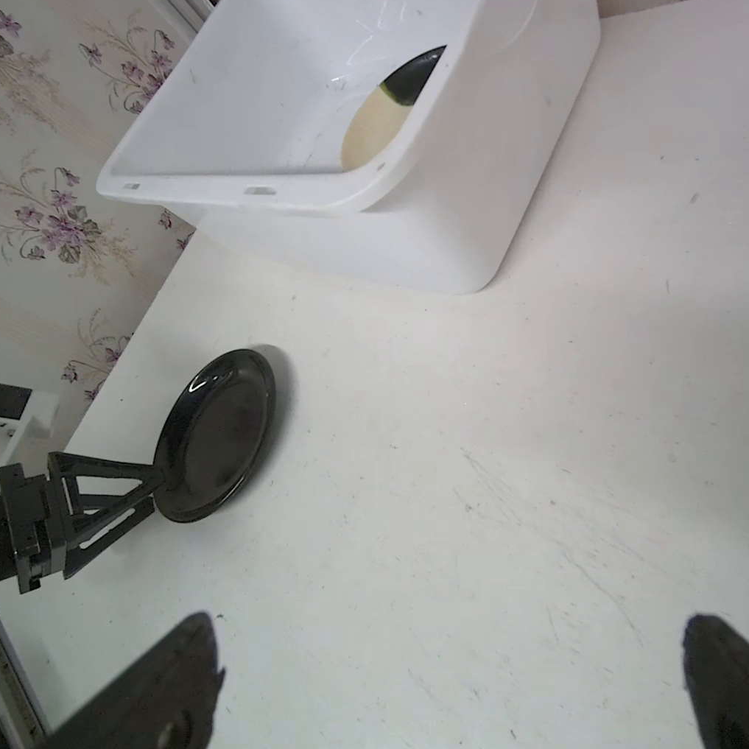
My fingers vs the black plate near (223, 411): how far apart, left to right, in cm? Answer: Left by 20.2 centimetres
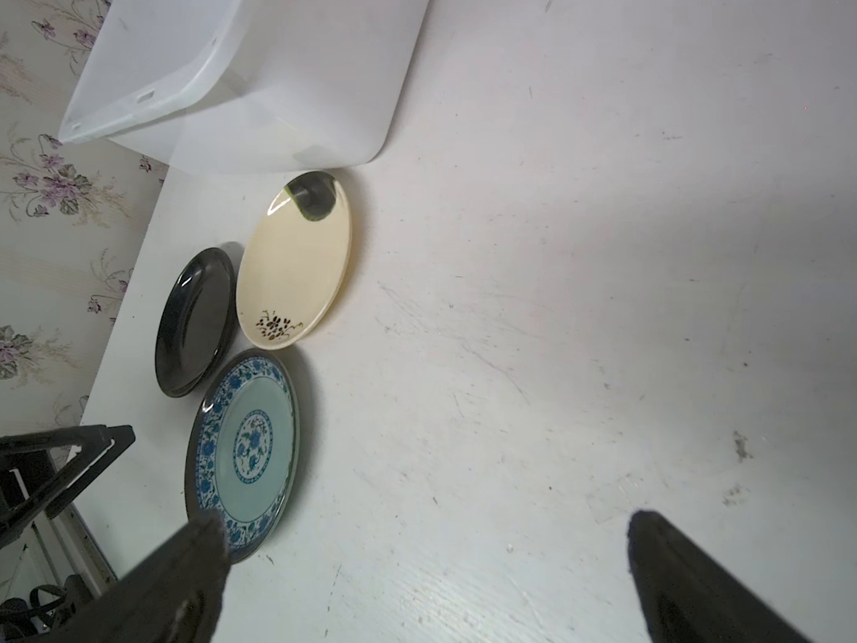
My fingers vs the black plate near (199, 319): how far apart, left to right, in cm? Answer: Left by 24.1 centimetres
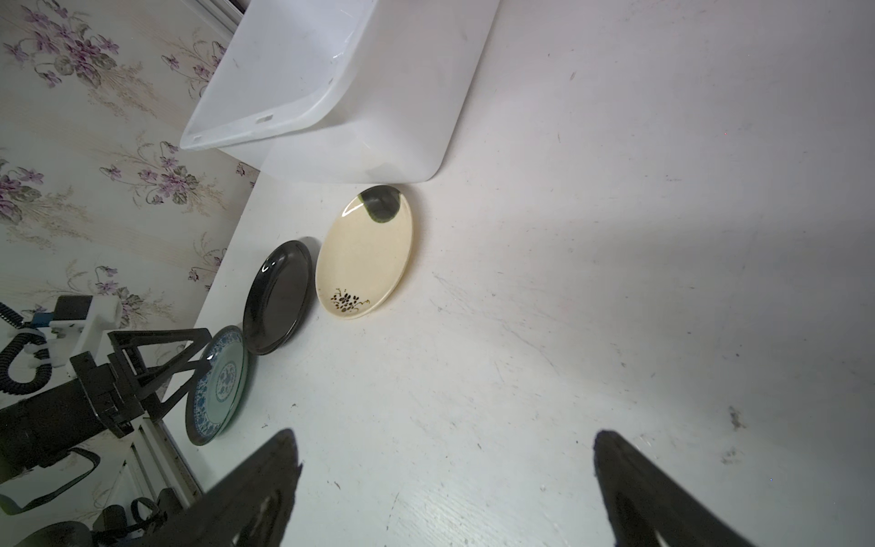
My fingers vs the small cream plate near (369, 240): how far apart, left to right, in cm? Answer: Left by 8.4 centimetres
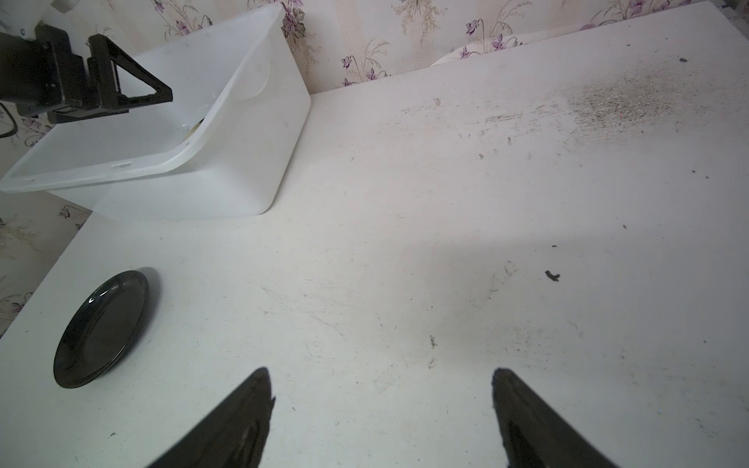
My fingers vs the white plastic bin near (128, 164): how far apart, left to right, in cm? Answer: Left by 26.8 centimetres
